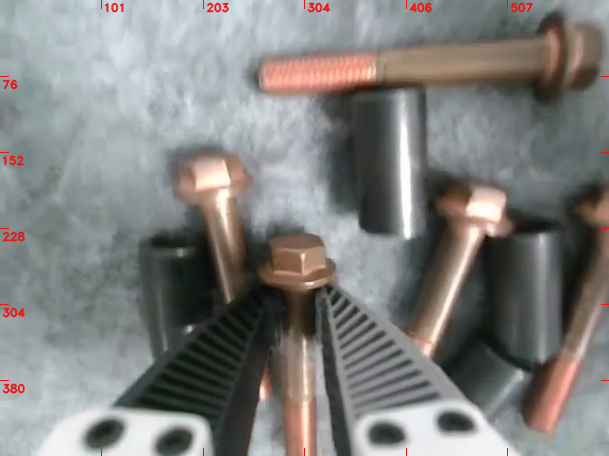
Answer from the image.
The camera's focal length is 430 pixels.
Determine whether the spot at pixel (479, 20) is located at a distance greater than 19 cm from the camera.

No

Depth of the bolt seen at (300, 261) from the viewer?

10.4 cm

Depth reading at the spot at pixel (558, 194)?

10.9 cm

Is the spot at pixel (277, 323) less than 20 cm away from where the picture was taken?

Yes

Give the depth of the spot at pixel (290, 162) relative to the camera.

11.1 cm

